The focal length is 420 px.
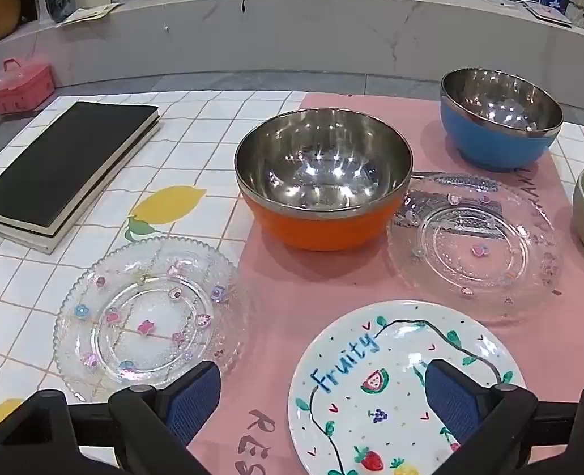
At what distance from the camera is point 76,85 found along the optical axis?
1.621 m

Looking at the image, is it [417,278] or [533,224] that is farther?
[533,224]

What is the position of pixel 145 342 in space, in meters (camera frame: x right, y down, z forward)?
(-0.105, 0.073, 0.283)

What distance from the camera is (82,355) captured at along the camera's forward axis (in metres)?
0.277

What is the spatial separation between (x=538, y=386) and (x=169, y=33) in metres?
1.595

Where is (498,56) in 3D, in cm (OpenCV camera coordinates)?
(70.1, -64.4, 125.5)

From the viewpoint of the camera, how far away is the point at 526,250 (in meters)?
0.318

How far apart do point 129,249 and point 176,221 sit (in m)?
0.056

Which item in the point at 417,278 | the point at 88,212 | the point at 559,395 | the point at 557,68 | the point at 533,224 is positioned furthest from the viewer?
the point at 557,68

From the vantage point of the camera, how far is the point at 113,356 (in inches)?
10.84

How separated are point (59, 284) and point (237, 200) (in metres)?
0.177

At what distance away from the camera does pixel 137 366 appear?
0.884ft

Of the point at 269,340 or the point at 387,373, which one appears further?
the point at 269,340

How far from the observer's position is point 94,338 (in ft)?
0.940

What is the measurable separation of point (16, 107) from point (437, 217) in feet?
6.106

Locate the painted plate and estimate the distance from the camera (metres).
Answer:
(377,433), 0.224 metres

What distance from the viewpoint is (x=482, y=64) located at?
1289mm

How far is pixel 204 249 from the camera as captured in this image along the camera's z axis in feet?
1.093
